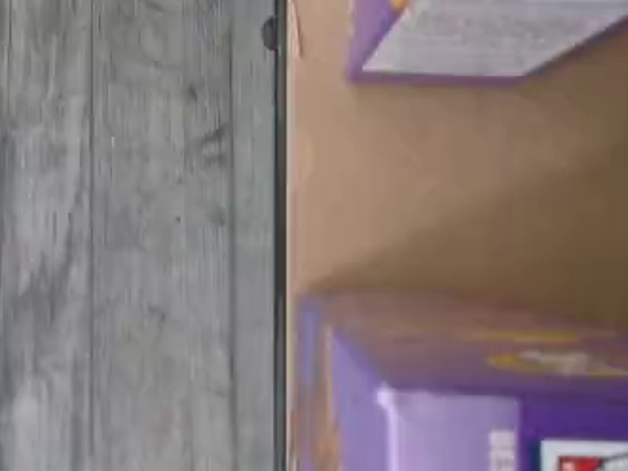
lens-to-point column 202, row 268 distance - 38.0cm
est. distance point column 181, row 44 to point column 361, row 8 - 12.6cm
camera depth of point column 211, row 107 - 38.0cm
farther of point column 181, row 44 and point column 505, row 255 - point column 181, row 44
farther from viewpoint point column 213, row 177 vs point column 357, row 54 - point column 213, row 177
